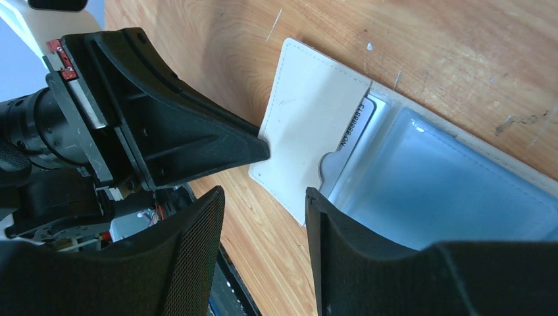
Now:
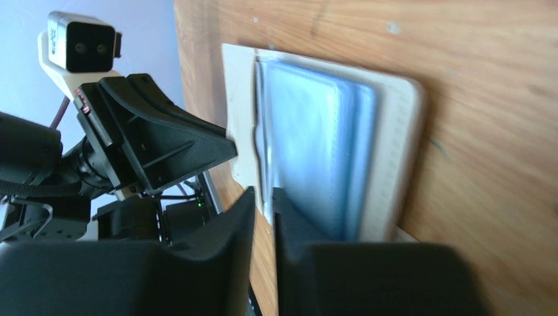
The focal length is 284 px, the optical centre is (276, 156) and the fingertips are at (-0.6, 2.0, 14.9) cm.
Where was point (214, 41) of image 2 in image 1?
[234, 8]
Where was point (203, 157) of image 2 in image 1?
[226, 154]
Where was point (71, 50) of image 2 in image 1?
out of view
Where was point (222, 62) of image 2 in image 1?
[248, 42]
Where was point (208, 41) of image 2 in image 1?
[216, 1]
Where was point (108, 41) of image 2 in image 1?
out of view
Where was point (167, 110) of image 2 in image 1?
[179, 90]
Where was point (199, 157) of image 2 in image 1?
[221, 153]
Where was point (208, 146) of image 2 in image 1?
[236, 144]
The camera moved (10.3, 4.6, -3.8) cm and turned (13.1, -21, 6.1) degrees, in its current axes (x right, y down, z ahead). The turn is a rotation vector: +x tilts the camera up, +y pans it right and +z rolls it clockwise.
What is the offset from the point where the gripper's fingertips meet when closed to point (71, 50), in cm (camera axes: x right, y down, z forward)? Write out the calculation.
Same point in image 1: out of view, so can't triangulate
Depth by eye: about 22.2 cm
Right of the camera: about -16.3 cm
Down from the camera: about -8.4 cm
Offset = (right, down, depth) - fingertips = (-16.3, -8.4, 22.2) - (-0.6, 2.0, 14.9) = (-15.7, -10.4, 7.3) cm
Between the fingers? no
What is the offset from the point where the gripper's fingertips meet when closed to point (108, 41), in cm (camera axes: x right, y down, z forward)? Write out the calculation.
Same point in image 1: out of view, so can't triangulate
Depth by eye: about 24.5 cm
Right of the camera: about -14.7 cm
Down from the camera: about -10.0 cm
Offset = (right, down, depth) - fingertips = (-14.7, -10.0, 24.5) - (-0.6, 2.0, 14.9) = (-14.1, -12.0, 9.6) cm
Between the fingers? no
